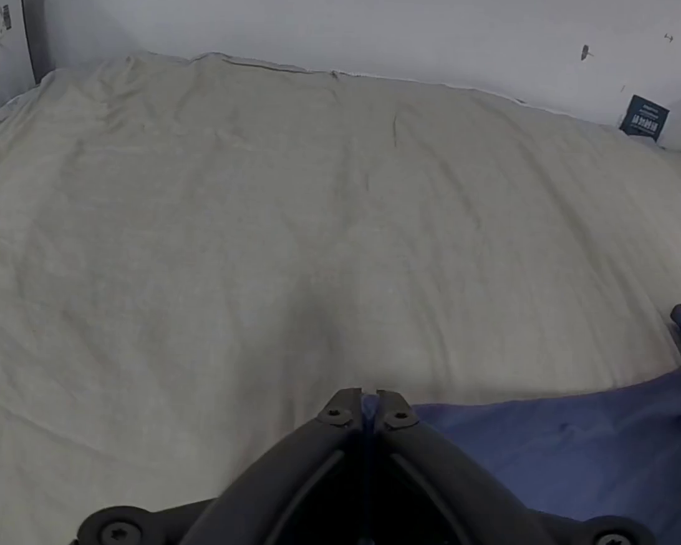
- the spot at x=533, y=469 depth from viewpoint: 19.6 cm.
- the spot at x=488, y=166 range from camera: 46.4 cm.
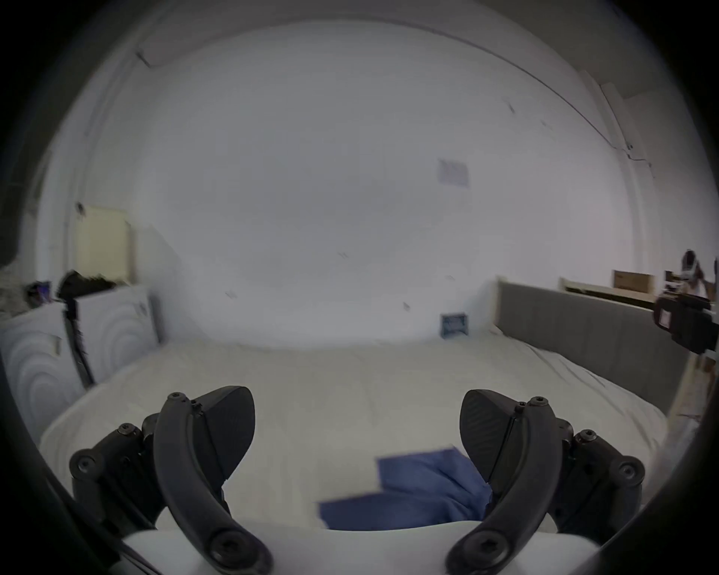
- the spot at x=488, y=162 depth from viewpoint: 112.6 cm.
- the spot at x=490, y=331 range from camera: 115.1 cm.
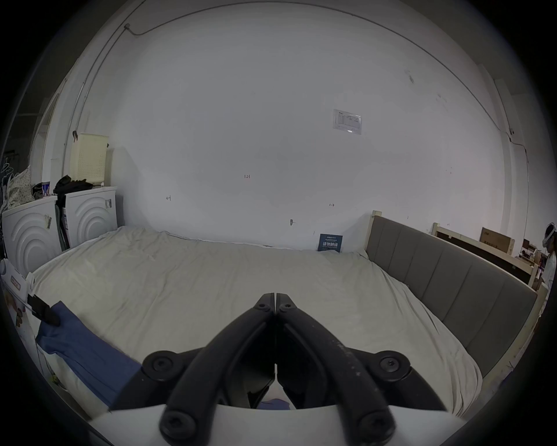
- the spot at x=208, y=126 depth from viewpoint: 101.4 cm.
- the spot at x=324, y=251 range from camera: 116.5 cm.
